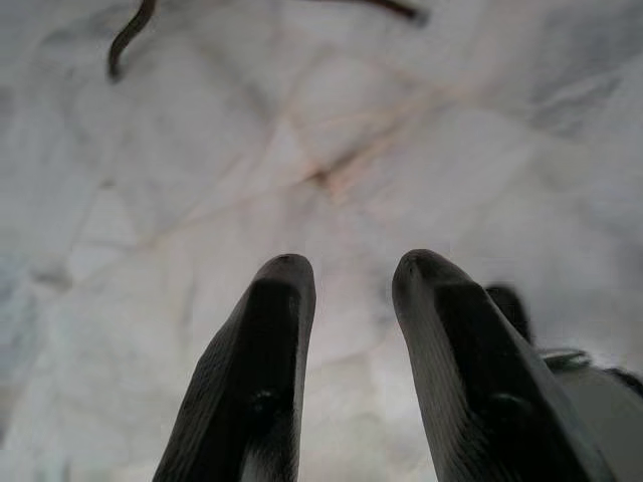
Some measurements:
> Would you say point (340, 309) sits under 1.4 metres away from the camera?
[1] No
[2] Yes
2
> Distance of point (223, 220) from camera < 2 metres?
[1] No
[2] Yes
2
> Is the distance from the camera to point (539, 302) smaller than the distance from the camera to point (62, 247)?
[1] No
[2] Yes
2
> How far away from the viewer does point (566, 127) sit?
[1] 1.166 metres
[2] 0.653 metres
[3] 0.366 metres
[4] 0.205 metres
2
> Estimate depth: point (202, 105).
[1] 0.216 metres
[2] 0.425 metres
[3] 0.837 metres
3
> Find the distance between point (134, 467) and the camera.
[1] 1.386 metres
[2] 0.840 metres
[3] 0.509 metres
2
